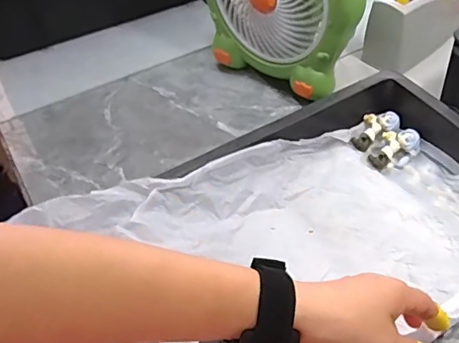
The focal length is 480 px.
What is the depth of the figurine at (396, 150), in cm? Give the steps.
Edge pixels: (366, 155), (420, 143)
Actual span ≈ 6.7 cm
Apparent span = √((420 − 366)² + (155 − 143)²) = 55 px
Distance from the camera = focal length × actual span ÷ apparent span = 480 × 6.7 ÷ 55 = 58.5 cm
